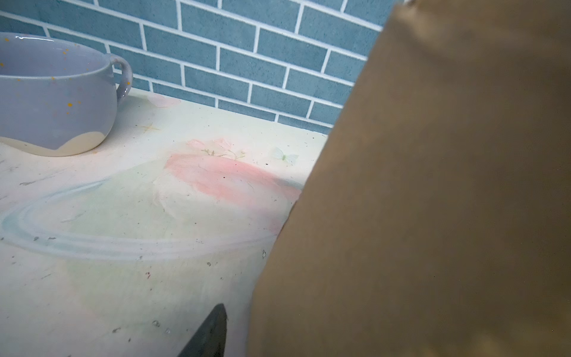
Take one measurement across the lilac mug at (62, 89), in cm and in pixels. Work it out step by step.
Actual span ≈ 12.4 cm
Edge pixels: (56, 156), (67, 41)
Span in the image = √((67 - 56)² + (156 - 41)²) = 116 px
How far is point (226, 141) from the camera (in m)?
0.305
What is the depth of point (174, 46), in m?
0.354
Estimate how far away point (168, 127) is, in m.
0.299
